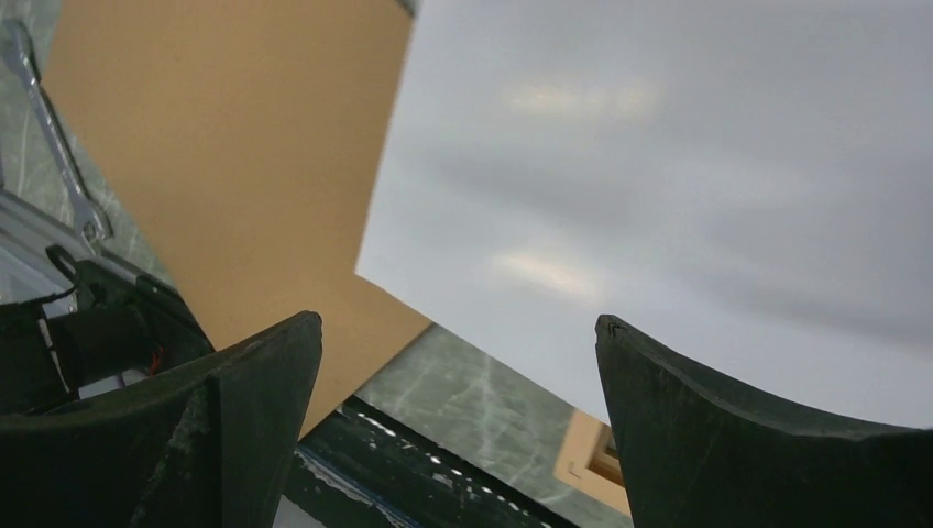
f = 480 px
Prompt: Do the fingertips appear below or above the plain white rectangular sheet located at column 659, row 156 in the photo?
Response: below

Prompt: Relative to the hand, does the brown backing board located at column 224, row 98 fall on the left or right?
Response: left

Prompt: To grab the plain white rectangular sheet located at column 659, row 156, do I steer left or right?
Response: right

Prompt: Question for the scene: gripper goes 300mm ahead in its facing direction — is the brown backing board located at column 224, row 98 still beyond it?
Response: nope

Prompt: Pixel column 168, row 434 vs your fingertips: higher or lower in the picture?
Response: lower

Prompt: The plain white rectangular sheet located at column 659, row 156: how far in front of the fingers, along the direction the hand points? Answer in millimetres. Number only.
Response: 96

